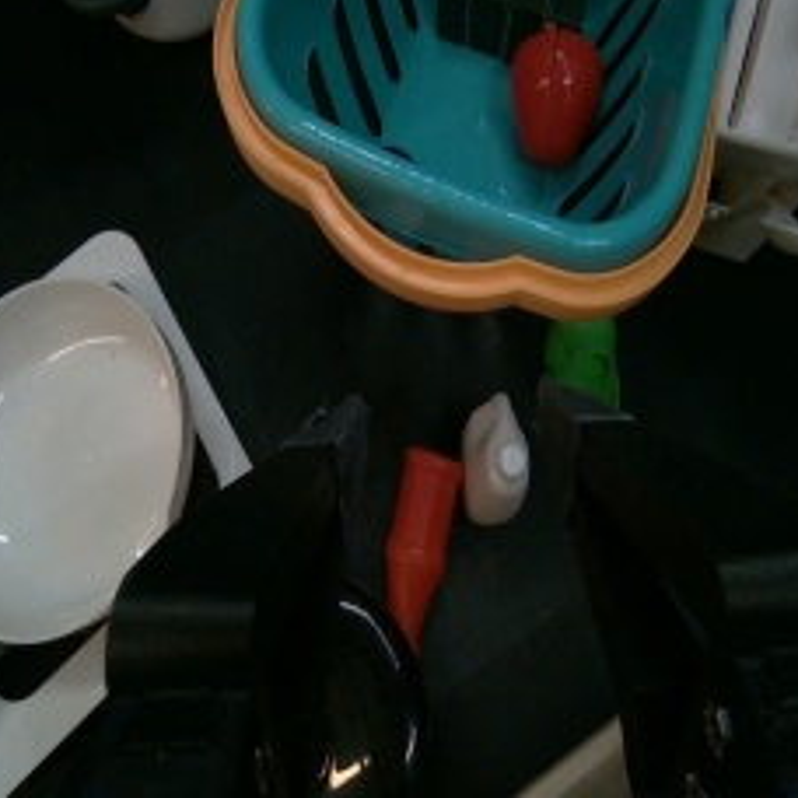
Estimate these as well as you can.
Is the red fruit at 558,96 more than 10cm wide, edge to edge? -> No.
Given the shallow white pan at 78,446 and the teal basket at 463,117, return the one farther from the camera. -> The teal basket.
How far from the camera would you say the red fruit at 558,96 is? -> 292mm.
